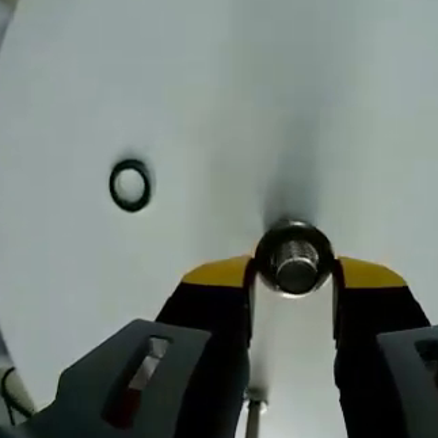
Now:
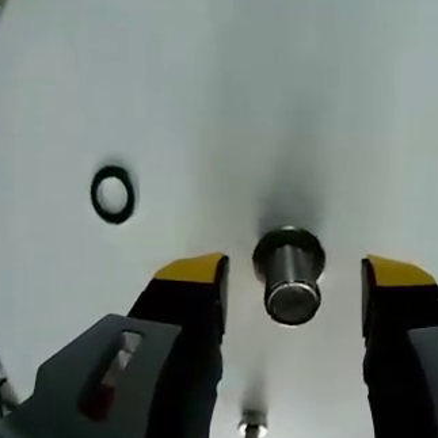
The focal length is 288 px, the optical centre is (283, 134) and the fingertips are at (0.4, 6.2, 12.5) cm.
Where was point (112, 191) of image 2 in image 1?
[130, 182]
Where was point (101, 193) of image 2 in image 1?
[118, 184]
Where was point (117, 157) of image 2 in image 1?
[134, 151]
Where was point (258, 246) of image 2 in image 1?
[266, 235]
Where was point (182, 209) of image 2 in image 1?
[195, 199]
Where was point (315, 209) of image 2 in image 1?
[315, 202]
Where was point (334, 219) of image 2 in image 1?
[332, 211]
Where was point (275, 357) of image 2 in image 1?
[277, 334]
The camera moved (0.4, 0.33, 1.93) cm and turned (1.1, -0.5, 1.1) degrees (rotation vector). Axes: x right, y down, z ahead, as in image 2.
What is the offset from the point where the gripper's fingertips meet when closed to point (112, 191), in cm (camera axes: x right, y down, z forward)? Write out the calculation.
In image 1: (130, 182)
Lens distortion: too large to triangulate
Estimated depth ≈ 14.7 cm
Right of the camera ≈ -10.1 cm
Down from the camera ≈ 3.4 cm
Offset = (right, down, depth) − fingertips = (-10.1, 3.4, 14.7) − (0.4, 6.2, 12.5) = (-10.5, -2.8, 2.2) cm
Would closing now pinch that exact spot? no
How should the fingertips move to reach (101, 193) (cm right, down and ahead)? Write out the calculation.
In image 1: (118, 184)
Lens distortion: too large to triangulate
Estimated depth ≈ 14.7 cm
Right of the camera ≈ -11.0 cm
Down from the camera ≈ 3.6 cm
Offset = (right, down, depth) − fingertips = (-11.0, 3.6, 14.7) − (0.4, 6.2, 12.5) = (-11.4, -2.6, 2.2) cm
Would closing now pinch that exact spot? no
